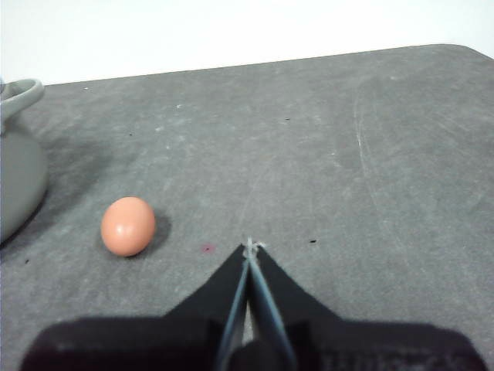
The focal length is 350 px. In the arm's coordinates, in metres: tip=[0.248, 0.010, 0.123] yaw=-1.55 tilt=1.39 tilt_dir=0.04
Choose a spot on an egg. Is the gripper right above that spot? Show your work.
Egg: pixel (127, 222)
Spot straight below the gripper: below the picture
Error right in the picture: about -0.108 m
Error up in the picture: about 0.124 m
Picture right, in the arm's axes = (cos(yaw), sin(yaw)) = (cos(-1.55), sin(-1.55)) = (0.021, -1.000)
Picture up, in the arm's axes = (-sin(yaw), cos(yaw)) = (1.000, 0.021)
Move = error right * picture right + error up * picture up = -0.108 * (0.021, -1.000) + 0.124 * (1.000, 0.021) = (0.122, 0.111) m
Goal = tip + move = (0.248, 0.010) + (0.122, 0.111) = (0.370, 0.121) m
Distance to move = sqrt(0.122^2 + 0.111^2) = 0.165 m
Lined up (within 0.02 m)? 0.165 >= 0.02, so no
